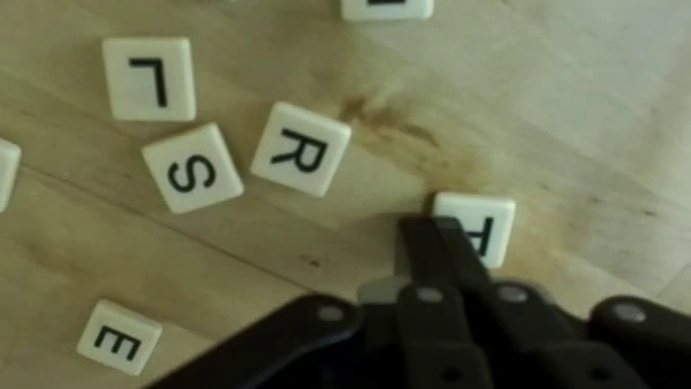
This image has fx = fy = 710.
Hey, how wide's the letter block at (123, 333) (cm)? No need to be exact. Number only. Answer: 2
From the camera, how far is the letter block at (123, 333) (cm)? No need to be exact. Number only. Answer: 19
